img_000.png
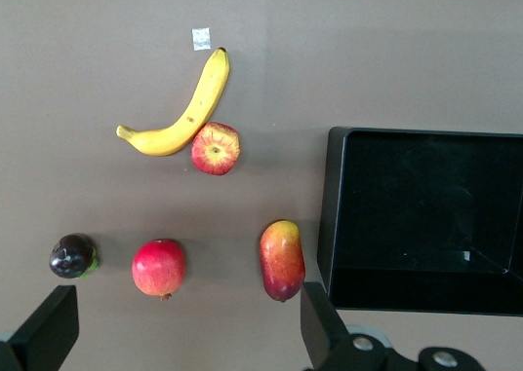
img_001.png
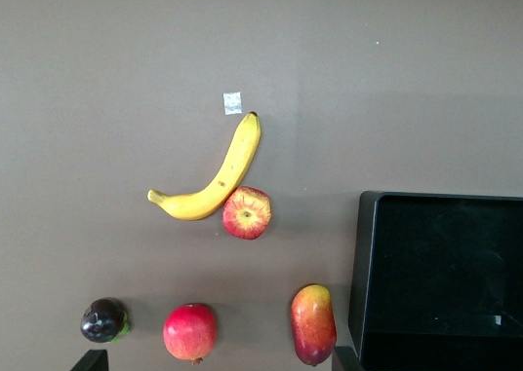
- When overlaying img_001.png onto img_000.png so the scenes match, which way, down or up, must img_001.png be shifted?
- up
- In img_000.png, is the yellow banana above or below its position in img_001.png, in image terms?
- above
